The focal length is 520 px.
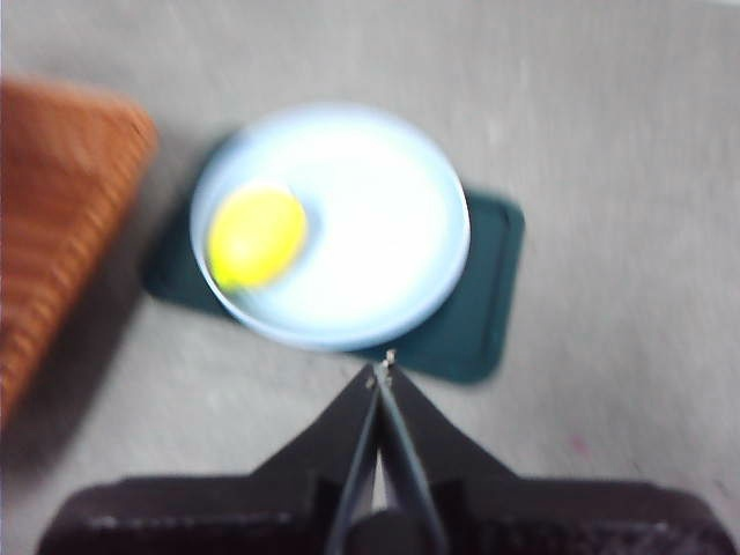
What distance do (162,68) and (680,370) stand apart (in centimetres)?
51.7

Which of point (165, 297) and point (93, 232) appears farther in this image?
point (165, 297)

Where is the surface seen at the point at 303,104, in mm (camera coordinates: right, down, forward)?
(-71, -161, 492)

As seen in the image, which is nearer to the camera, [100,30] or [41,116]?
[41,116]

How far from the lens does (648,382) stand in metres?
0.364

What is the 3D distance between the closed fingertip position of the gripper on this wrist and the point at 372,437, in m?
0.015

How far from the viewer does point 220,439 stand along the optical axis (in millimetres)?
332

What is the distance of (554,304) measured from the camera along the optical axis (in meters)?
0.393

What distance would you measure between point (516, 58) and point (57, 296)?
1.524 feet

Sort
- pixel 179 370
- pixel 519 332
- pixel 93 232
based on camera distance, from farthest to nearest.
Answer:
pixel 519 332
pixel 179 370
pixel 93 232

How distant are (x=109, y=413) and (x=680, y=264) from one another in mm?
431

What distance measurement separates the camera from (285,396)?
0.348 metres

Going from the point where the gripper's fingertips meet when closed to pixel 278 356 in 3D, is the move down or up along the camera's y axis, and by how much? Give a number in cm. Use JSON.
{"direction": "down", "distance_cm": 2.6}

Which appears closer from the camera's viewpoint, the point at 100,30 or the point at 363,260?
the point at 363,260

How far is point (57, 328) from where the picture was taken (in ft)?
1.194

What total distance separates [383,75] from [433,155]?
15.1 cm

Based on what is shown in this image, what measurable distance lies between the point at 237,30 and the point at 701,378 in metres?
0.522

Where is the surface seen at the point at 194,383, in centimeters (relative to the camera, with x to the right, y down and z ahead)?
(-12.3, 7.2, 35.0)

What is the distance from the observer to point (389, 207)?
0.417 metres

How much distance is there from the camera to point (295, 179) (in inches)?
16.80

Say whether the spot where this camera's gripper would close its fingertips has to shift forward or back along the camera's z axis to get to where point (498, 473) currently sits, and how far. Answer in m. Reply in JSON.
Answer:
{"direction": "back", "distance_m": 0.043}

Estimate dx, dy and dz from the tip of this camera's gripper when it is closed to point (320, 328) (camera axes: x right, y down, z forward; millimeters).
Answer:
(-42, 8, 242)

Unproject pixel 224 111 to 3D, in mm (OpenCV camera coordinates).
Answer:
(-142, -152, 483)

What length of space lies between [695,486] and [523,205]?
23.6cm

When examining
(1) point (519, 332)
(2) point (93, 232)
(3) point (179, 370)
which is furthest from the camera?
(1) point (519, 332)

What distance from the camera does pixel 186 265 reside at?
0.390 m

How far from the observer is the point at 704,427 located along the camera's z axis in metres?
0.350
